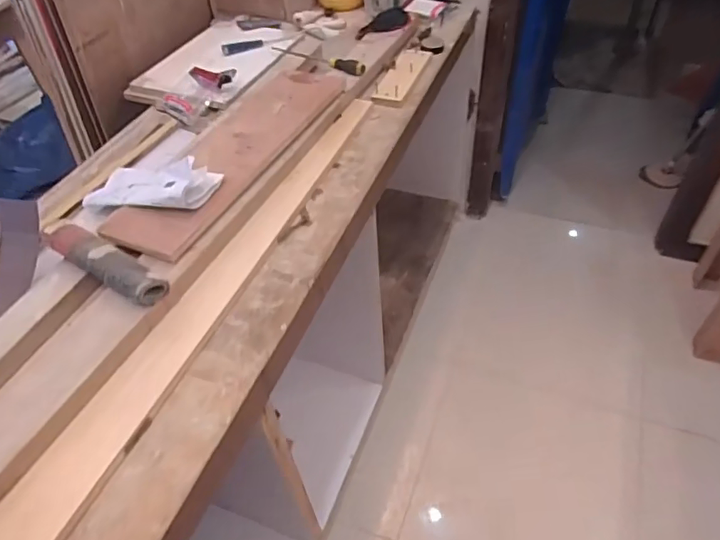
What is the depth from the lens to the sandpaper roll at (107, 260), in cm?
83.4
